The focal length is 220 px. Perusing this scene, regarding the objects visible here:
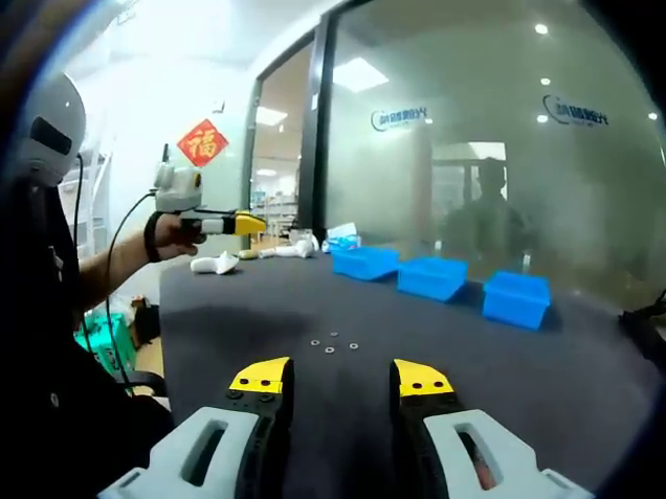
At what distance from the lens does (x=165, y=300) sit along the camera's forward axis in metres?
0.323

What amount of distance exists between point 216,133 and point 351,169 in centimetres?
134.8

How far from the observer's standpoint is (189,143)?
1346 mm

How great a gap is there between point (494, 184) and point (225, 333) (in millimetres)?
701

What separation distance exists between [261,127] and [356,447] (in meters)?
2.023

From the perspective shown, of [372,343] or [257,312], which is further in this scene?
[257,312]

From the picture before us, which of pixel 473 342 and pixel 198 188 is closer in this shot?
pixel 473 342

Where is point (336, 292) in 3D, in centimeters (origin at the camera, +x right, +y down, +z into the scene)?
(0.7, 8.4, 42.7)

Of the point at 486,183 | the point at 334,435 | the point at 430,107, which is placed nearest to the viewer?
the point at 334,435

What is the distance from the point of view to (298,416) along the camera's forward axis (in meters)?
0.132

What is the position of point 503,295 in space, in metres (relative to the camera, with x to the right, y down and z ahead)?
(0.261, 0.069, 0.262)

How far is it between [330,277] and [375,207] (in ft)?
1.326

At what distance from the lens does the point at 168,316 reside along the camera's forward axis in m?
0.267

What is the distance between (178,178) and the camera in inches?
9.66

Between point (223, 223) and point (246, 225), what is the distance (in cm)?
3.4

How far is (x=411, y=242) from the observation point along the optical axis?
718mm

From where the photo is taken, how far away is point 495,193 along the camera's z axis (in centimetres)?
48.4

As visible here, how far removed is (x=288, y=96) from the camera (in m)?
1.317

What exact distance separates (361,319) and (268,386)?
0.815 feet

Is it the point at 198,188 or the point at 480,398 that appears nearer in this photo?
the point at 480,398

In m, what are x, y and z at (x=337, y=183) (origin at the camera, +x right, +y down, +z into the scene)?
(0.019, -0.292, 0.951)

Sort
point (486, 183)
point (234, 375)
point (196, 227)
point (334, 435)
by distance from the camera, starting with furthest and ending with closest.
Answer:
point (486, 183)
point (196, 227)
point (234, 375)
point (334, 435)

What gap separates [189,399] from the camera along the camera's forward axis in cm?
12.7
